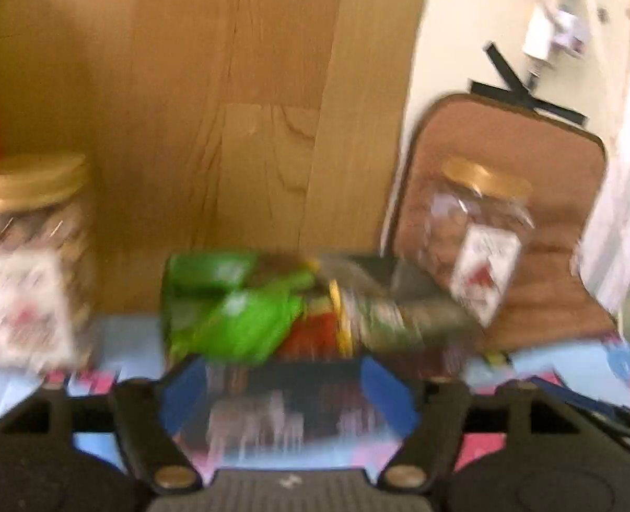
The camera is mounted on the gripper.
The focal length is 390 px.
Q1. How much distance separates the camera from the point at 116,341, in centimetres? No need to be exact. Spell it out.
A1. Twenty-nine centimetres.

Q2. The point at 575,181 and the point at 16,382: which one is nearer to the camera?
A2. The point at 16,382.

Q3. Compare the depth of the point at 528,218 and the point at 124,60. Which is farther?
A3. The point at 528,218.

